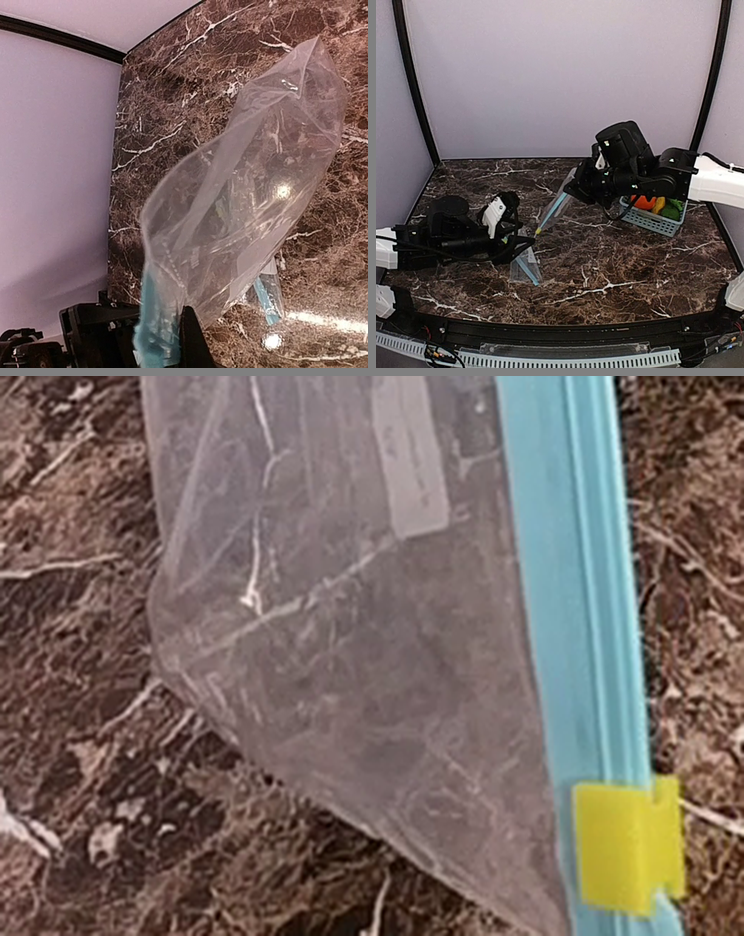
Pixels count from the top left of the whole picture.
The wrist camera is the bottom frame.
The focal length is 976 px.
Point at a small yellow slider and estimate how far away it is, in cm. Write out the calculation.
Location: (629, 843)
Edge pixels: (578, 849), (683, 844)
Size in the image = √((683 − 578)² + (849 − 844)²) = 105 px
Physical size ≈ 1.1 cm
Depth = focal length × physical size / size in the image = 976 × 1.1 / 105 = 10.2 cm
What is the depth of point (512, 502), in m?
0.105
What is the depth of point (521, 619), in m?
0.108
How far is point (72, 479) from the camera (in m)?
0.420
